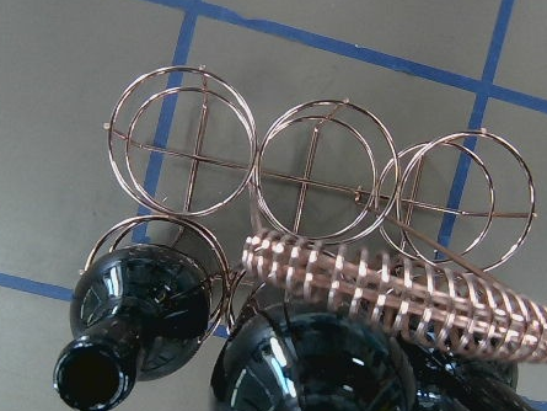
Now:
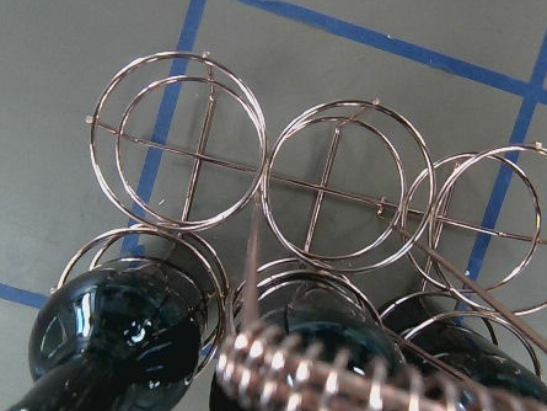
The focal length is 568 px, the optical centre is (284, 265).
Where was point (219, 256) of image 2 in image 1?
[219, 242]
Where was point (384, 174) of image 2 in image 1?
[358, 165]
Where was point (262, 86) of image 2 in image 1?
[248, 94]
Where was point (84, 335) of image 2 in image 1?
[115, 295]
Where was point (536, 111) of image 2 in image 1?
[488, 105]
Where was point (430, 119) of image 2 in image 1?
[397, 116]
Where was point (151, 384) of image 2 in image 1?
[171, 339]
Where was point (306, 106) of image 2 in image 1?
[287, 107]
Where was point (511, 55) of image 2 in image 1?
[464, 57]
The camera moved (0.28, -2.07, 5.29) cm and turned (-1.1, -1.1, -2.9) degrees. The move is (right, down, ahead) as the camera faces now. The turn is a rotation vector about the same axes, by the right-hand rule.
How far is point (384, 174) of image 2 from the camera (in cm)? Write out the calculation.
Same point in image 1: (358, 165)
Lens distortion: small
With the camera's turn undone = (358, 165) rotated by (1.1, 1.1, 2.9) degrees = (375, 158)
Shift in y = 158 - 174 = -16 px
Pixels from centre = 158 - 265 = -107 px
Depth = (focal length × move down - pixels from centre × move ahead) / shift = (568 × (-2.07) - (-107) × 5.29) / (-16) = (-1175.76 - (-566.03)) / (-16) = -609.73 / (-16) = 38.1 cm
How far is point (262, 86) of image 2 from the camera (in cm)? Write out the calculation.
Same point in image 1: (248, 94)
Lens distortion: small
With the camera's turn undone = (248, 94) rotated by (1.1, 1.1, 2.9) degrees = (268, 81)
Shift in x = 268 - 262 = 6 px, too small to triangulate
Depth by eye ≈ 38.4 cm
